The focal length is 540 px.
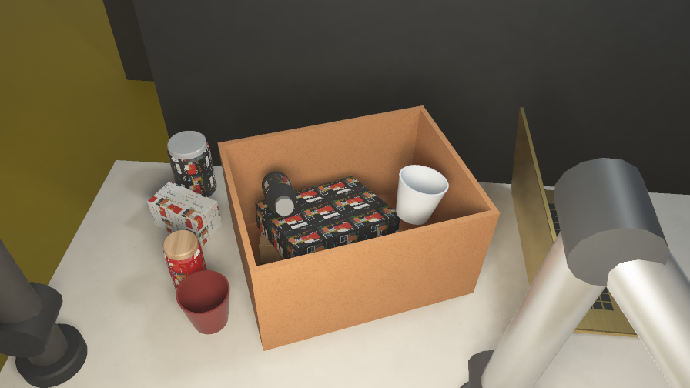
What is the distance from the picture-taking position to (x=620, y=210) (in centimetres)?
46.7

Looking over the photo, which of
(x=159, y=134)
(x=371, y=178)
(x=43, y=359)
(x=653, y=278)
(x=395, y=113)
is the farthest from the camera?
(x=159, y=134)

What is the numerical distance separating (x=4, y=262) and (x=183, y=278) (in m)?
0.297

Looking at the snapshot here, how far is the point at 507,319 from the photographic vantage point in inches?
38.44

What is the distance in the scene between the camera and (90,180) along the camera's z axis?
95.08 inches

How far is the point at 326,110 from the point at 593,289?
1.069m

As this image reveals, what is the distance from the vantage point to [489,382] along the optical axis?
2.395ft

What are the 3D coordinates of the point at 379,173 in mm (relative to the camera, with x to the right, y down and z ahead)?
(72, -43, 1139)

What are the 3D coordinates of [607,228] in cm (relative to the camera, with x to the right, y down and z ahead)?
(22.3, 2.9, 45.9)

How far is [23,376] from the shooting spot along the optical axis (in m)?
0.848

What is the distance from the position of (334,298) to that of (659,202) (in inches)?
31.29

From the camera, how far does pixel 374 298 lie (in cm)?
91.7

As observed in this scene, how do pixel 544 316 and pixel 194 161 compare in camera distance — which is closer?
pixel 544 316

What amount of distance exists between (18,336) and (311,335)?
17.36 inches

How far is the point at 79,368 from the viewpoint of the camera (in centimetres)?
88.4

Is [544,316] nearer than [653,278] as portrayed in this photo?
No

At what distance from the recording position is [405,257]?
2.827 ft
